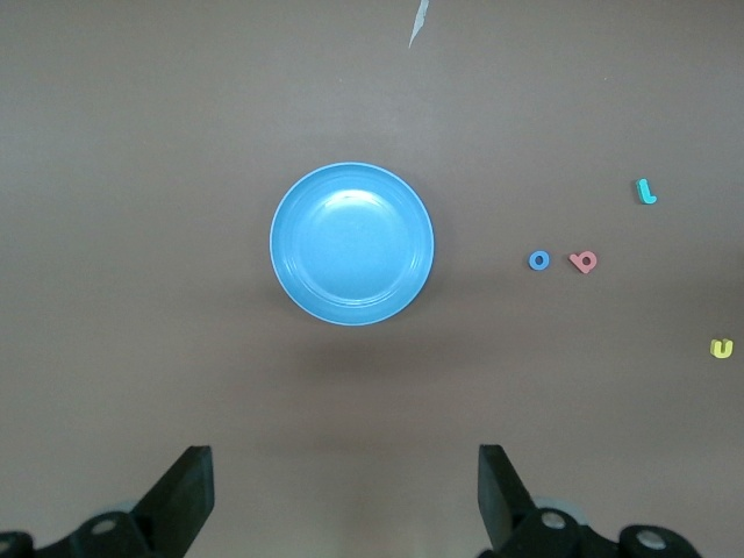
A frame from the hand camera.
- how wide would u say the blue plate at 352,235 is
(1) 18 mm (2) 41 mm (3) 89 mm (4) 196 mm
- 4
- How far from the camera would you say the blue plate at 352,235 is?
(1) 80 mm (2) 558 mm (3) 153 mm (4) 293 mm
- 2
